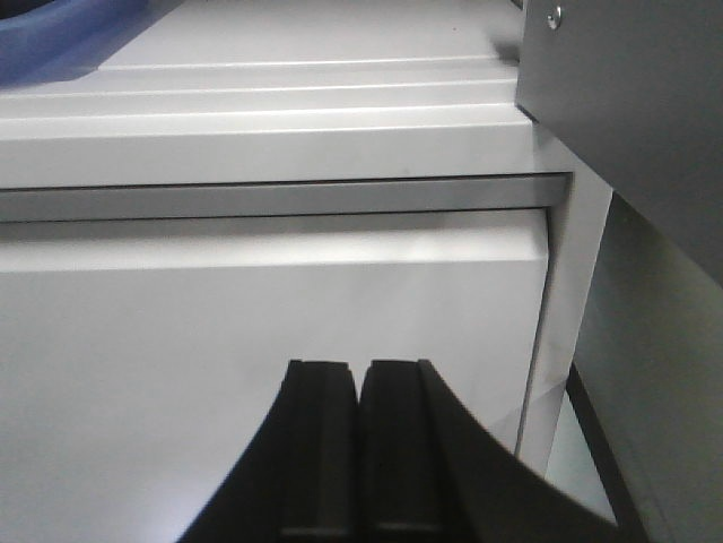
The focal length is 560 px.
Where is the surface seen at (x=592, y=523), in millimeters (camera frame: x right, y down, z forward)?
(27, 32, 67)

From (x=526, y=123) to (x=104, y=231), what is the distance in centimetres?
20.0

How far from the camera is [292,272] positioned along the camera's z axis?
27.2cm

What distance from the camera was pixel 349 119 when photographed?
239mm

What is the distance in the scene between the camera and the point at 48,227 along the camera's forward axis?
10.53 inches

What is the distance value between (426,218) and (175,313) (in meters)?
0.134

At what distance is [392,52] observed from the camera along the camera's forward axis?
324 mm

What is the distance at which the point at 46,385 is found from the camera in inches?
12.07

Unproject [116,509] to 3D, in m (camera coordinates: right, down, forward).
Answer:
(-0.157, 0.165, 0.362)

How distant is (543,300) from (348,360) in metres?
0.107

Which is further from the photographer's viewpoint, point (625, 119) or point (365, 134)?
point (365, 134)

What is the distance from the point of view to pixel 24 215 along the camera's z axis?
0.858 feet

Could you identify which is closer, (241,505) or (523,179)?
(241,505)

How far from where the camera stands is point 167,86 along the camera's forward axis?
0.280 metres

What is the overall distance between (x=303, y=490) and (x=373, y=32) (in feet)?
1.110

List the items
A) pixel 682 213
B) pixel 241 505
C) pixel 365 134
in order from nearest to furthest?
pixel 241 505, pixel 682 213, pixel 365 134

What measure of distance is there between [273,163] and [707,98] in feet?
0.523

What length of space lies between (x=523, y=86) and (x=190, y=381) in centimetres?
22.5

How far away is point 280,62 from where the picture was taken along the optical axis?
0.314 meters

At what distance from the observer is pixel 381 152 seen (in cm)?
23.8

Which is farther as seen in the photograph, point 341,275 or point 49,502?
point 49,502

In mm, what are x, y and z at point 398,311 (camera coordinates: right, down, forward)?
(19, 30, 285)

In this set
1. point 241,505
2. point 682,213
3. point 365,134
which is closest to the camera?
point 241,505
